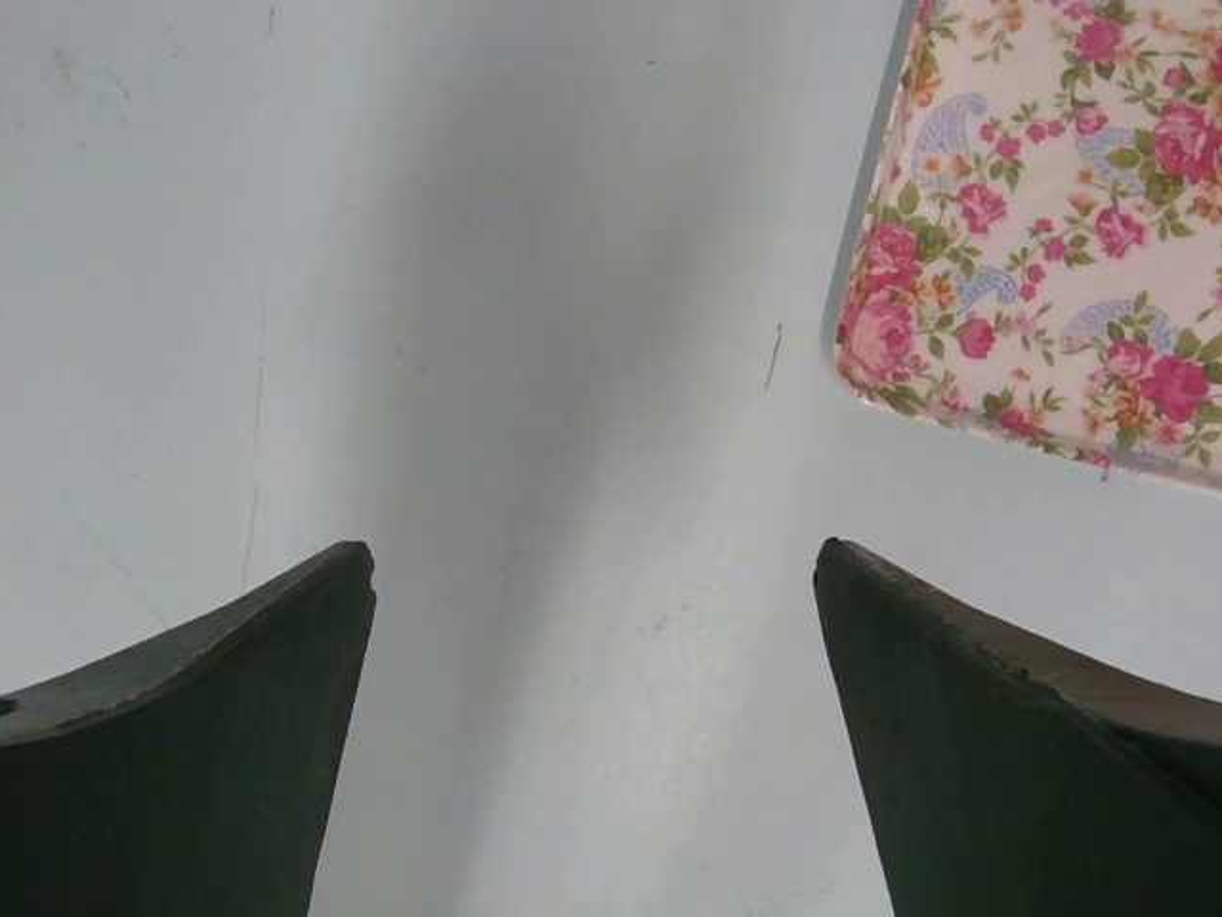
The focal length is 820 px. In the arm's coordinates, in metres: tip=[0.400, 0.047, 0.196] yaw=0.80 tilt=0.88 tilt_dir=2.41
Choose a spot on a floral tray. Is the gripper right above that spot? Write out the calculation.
Floral tray: at (1121, 304)
Where the gripper would land: (614, 502)
Gap right in the image ≈ 0.196 m
Gap up in the image ≈ 0.077 m
Image right, in the arm's axes = (cos(yaw), sin(yaw)) = (cos(0.80), sin(0.80)) = (0.697, 0.717)
Image up, in the arm's axes = (-sin(yaw), cos(yaw)) = (-0.717, 0.697)
Move = gap right × image right + gap up × image up = 0.196 × (0.697, 0.717) + 0.077 × (-0.717, 0.697) = (0.081, 0.194) m
Target = tip + move = (0.400, 0.047) + (0.081, 0.194) = (0.481, 0.241) m
Distance to move = √(0.081² + 0.194²) = 0.210 m
Lined up (within 0.02 m)? 0.210 ≥ 0.02, so no
